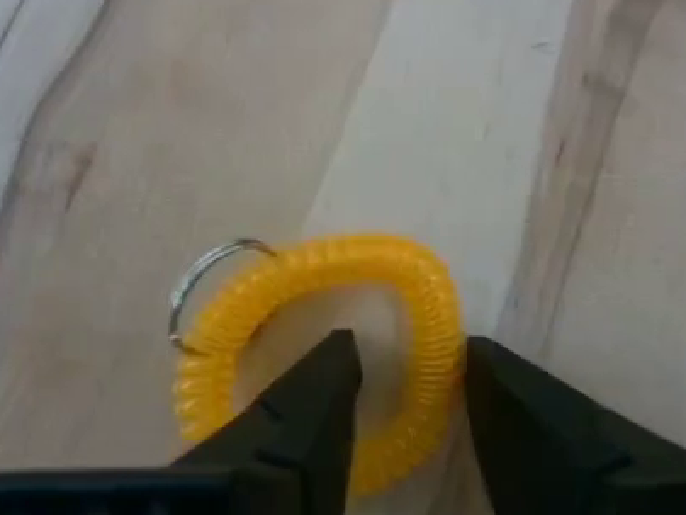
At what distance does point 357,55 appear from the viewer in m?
0.105

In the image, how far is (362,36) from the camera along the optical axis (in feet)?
0.344

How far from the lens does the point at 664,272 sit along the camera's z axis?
10.5cm

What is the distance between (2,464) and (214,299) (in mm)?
46

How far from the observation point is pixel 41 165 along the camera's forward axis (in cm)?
10.0

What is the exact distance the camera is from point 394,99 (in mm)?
104

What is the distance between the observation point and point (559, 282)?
0.104 metres

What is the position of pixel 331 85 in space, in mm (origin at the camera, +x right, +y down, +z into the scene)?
(-2, -32, 104)

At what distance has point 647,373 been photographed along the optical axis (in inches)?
4.07

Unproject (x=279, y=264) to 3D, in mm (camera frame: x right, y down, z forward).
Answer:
(-11, 1, 98)

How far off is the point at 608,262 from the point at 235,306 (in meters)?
0.071

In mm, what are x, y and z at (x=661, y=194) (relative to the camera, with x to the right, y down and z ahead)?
(63, -12, 106)

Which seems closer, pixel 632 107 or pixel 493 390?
pixel 493 390

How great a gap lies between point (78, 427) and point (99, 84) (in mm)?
62

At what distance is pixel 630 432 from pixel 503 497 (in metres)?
0.026

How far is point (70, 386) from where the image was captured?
9.8cm

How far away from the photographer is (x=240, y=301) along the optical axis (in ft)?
0.316

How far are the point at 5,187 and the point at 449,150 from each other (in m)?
0.081

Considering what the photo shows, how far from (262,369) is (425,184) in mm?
45
